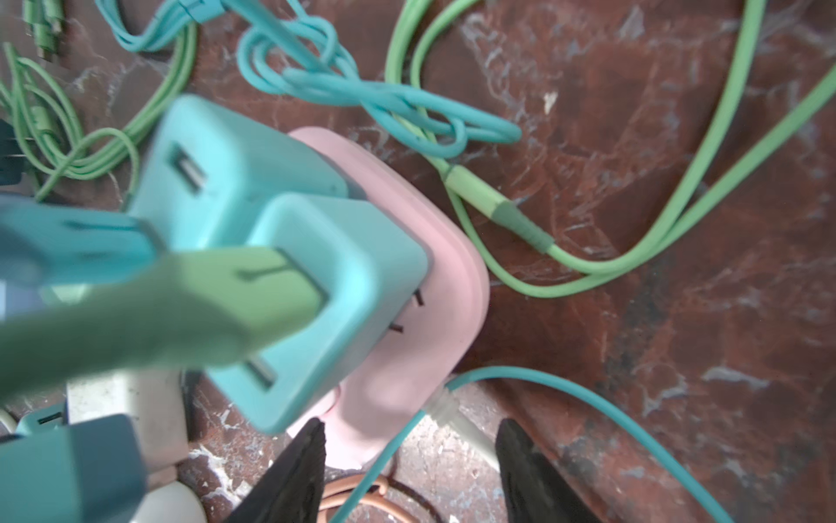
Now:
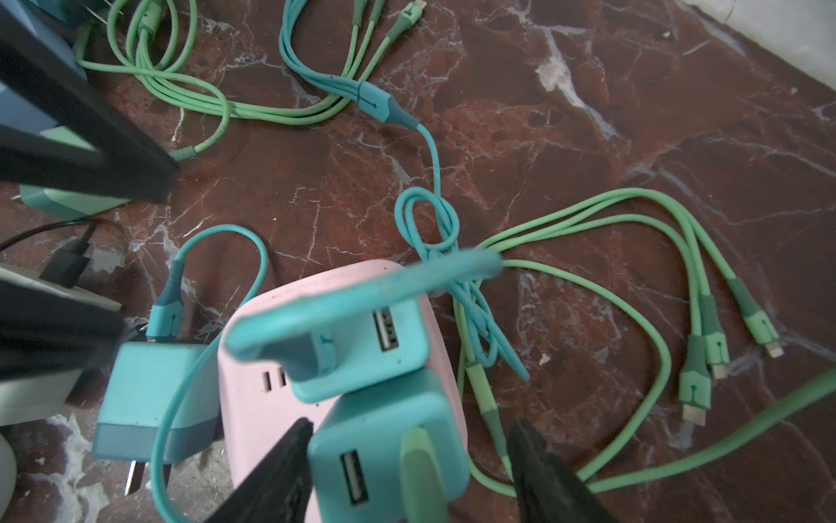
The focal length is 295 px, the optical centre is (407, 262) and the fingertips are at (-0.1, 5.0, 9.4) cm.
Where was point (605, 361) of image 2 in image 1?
[643, 28]
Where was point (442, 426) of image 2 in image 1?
[293, 223]
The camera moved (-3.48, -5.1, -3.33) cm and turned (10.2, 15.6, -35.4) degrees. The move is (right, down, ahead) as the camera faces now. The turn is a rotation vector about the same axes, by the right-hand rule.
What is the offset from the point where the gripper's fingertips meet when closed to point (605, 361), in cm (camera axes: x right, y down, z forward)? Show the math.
Match in image 1: (643, 28)
Lens distortion: small, but non-square pixels can throw off triangulation
Estimated depth ≈ 15.2 cm
Right of the camera ≈ 10.2 cm
Down from the camera ≈ 4.8 cm
From the fingertips = (right, down, depth) − fingertips = (10.2, 4.8, 15.2) − (-0.1, 5.0, 9.4) = (10.3, -0.2, 5.8) cm
If I closed now, would that point be between the fingertips? no
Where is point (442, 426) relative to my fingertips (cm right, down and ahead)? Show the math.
Match in image 1: (293, 223)
Lens distortion: small
Corrected for the turn = (293, 223) rotated by (-10.2, -15.6, 35.4) degrees = (233, 180)
Parallax in y = 180 − 426 = -246 px
Pixels from centre = 180 − 262 = -82 px
Depth = (focal length × move down − pixels from centre × move ahead) ÷ parallax = (295 × (-5.1) − (-82) × (-3.33)) ÷ (-246) = (-1504.5 − 273.06) ÷ (-246) = -1777.56 ÷ (-246) = 7.2 cm
Right of the camera ≈ 0.8 cm
Down from the camera ≈ 3.7 cm
From the fingertips = (right, down, depth) − fingertips = (0.8, 3.7, 7.2) − (-0.1, 5.0, 9.4) = (0.9, -1.3, -2.2) cm
If I closed now, would that point be between the fingertips? no
